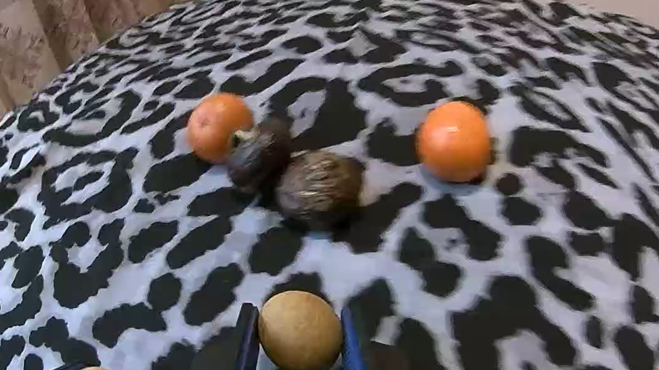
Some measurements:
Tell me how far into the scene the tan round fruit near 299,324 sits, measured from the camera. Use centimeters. 11.2 cm.
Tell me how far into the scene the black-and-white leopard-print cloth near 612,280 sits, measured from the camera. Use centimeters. 12.7 cm.
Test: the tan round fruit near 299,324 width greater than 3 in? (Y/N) N.
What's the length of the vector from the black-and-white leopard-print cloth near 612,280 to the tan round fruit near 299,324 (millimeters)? 143 mm.
